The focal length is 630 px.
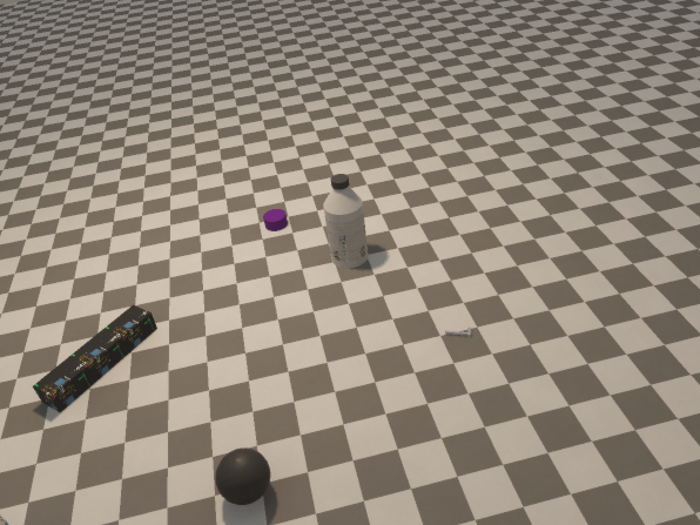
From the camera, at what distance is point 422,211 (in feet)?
4.08

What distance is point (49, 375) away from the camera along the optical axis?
0.94 meters

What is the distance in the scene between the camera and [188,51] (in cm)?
214.8

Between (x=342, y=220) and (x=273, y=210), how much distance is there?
242 millimetres

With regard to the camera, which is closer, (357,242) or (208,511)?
(208,511)

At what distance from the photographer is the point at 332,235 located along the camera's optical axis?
42.99 inches

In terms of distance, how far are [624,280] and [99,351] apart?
0.84m

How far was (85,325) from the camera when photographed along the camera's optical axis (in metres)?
1.08

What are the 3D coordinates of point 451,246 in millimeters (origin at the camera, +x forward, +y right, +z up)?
(1146, 185, 30)

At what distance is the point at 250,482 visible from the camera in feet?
2.43

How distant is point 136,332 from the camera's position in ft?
3.33

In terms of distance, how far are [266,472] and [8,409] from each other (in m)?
0.45

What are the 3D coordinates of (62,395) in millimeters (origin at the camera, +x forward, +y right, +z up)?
(921, -419, -194)

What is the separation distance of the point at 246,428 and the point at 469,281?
44.2 cm

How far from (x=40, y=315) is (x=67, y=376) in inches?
9.15

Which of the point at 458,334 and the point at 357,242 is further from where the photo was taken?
the point at 357,242

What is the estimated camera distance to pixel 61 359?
3.334 ft

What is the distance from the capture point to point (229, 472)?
74.3 cm

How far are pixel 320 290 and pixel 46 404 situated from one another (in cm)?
45.6

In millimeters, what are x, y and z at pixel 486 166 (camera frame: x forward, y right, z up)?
(1354, 293, 206)
